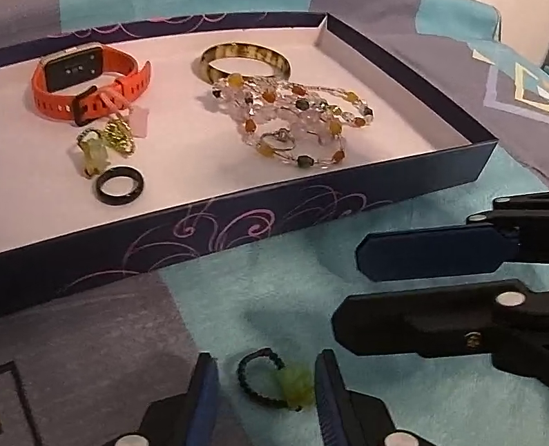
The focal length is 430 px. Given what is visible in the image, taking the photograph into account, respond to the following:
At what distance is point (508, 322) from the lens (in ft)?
0.282

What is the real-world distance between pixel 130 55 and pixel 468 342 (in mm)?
241

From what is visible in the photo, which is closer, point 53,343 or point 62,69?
point 53,343

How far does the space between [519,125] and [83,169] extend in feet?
1.086

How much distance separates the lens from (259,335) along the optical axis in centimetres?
14.5

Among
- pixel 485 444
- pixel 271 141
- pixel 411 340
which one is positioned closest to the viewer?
pixel 411 340

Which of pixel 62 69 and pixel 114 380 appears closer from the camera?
pixel 114 380

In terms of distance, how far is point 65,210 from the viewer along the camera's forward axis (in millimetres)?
168

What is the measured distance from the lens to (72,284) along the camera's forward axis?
139 millimetres

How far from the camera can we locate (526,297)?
0.283ft

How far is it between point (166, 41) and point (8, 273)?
21.1cm

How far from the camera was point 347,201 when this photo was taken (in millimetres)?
185

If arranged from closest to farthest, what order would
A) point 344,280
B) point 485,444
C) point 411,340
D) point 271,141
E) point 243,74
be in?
point 411,340, point 485,444, point 344,280, point 271,141, point 243,74

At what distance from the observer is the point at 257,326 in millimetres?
148

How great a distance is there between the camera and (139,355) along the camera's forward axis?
132mm

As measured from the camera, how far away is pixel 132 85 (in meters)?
0.222

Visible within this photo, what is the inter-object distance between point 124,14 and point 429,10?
0.387m

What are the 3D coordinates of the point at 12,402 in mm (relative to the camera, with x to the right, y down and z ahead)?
(-85, 57, 109)

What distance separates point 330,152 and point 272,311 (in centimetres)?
10.6

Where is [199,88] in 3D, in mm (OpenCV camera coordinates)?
(-46, -85, 253)

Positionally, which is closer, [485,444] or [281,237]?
[485,444]

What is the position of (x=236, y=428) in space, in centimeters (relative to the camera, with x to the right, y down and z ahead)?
(-1.2, 6.3, 12.0)

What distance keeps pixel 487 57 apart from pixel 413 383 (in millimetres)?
437
